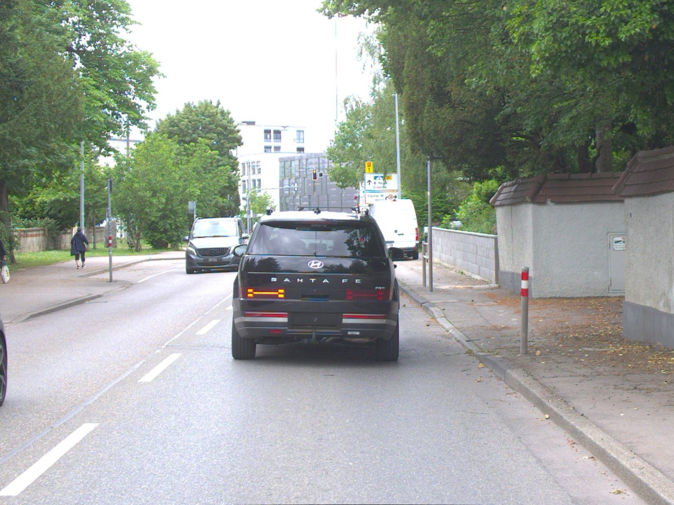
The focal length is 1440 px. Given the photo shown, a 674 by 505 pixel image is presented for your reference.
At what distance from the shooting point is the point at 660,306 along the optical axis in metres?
17.0

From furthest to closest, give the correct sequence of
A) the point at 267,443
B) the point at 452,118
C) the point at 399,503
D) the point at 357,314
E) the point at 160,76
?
the point at 160,76, the point at 452,118, the point at 357,314, the point at 267,443, the point at 399,503

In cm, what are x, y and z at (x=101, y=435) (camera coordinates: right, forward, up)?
(-174, 1067, -135)

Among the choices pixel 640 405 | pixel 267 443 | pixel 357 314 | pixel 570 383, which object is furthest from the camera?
pixel 357 314

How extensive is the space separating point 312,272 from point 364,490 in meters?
6.72

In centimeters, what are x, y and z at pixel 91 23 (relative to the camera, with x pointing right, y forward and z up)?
(-989, 5821, 919)

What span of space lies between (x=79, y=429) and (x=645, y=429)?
421cm

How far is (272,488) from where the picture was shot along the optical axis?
861cm

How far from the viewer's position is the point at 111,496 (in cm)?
825

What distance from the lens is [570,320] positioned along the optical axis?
2190cm

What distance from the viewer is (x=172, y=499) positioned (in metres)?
8.22

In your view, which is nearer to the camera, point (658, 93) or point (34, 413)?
point (34, 413)

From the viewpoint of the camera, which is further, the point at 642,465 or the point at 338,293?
the point at 338,293

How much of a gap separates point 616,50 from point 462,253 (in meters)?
34.7

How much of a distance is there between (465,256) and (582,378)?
3150cm

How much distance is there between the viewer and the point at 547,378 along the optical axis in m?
13.7

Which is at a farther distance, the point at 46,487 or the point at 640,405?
the point at 640,405

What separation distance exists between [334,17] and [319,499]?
1184cm

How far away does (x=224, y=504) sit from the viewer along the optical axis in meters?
8.13

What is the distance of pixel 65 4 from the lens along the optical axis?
60.3 m

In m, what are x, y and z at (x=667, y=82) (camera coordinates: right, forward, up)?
(3.01, 13.14, 1.54)

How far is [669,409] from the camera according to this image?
36.5 feet

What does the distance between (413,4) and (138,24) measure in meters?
44.9
